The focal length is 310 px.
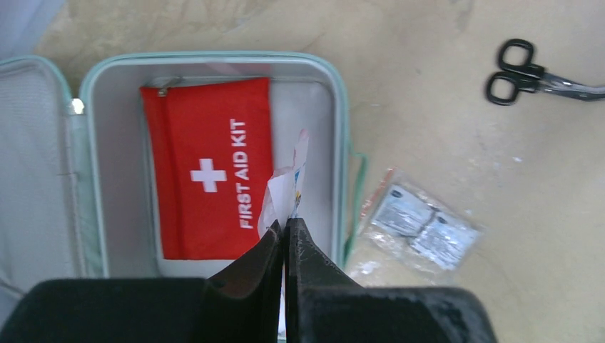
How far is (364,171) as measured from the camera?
1.074ft

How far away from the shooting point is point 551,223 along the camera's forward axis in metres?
0.32

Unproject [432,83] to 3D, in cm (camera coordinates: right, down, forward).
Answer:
(12.6, -9.1, 30.7)

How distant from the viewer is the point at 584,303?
33.0 cm

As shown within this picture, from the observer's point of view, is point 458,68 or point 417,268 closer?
point 458,68

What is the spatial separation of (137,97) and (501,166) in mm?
386

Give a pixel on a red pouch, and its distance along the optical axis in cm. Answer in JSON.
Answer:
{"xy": [207, 168], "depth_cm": 31.5}

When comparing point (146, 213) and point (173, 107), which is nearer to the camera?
point (173, 107)

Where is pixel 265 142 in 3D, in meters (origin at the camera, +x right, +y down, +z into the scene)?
(-0.041, -0.032, 0.308)

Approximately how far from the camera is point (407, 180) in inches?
12.73

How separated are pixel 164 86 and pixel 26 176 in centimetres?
15.9

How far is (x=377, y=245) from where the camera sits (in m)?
0.34

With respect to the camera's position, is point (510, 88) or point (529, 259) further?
point (529, 259)

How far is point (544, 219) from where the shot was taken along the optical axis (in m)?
0.32

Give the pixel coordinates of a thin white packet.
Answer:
[289, 186]

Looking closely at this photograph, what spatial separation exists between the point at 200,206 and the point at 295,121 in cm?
13.6

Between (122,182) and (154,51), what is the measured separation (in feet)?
0.47

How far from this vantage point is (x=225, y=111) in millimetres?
302

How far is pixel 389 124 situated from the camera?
31.7 cm
